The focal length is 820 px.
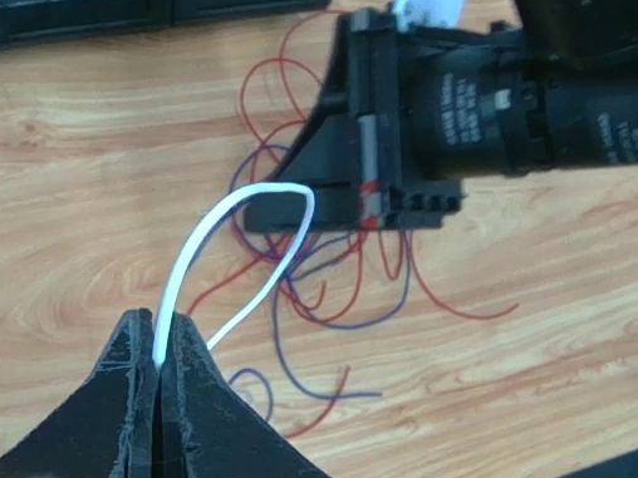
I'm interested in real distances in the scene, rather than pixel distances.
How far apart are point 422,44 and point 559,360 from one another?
0.292m

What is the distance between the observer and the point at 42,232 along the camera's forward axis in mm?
442

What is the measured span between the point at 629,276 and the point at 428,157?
333mm

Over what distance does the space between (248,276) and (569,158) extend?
215mm

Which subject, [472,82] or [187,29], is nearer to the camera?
[472,82]

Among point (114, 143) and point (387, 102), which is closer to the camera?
point (387, 102)

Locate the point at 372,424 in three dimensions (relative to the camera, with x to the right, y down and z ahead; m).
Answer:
(0.029, 0.111, 0.501)

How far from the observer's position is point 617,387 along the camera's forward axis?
59.9 centimetres

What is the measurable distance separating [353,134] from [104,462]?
301 millimetres

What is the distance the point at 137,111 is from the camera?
498mm

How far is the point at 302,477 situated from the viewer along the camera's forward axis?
0.256 ft

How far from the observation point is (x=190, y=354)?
0.389 feet

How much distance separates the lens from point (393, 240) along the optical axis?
1.820ft

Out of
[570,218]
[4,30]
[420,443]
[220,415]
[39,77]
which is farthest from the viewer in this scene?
[570,218]

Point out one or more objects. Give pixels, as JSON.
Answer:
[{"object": "white cable", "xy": [176, 280]}]

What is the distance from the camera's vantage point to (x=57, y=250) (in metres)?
0.443

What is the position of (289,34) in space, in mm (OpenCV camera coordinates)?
(-22, -143, 574)

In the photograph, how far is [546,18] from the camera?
29.3 cm
